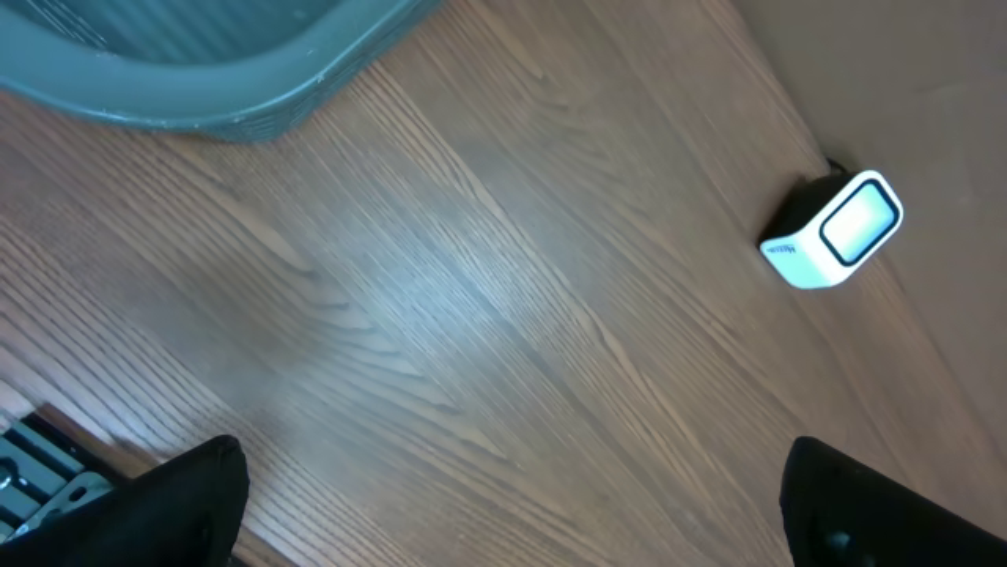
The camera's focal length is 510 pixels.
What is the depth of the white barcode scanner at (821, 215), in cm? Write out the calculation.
True size ≈ 10.9 cm
Edges: (797, 189), (864, 260)
Apparent size = sqrt((864 - 797)^2 + (260 - 189)^2) = 98 px
Distance from the camera = focal length * true size / apparent size = 510 * 10.9 / 98 = 56.7 cm
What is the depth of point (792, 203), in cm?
60.8
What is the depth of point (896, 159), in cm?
58.5
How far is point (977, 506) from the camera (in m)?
0.794
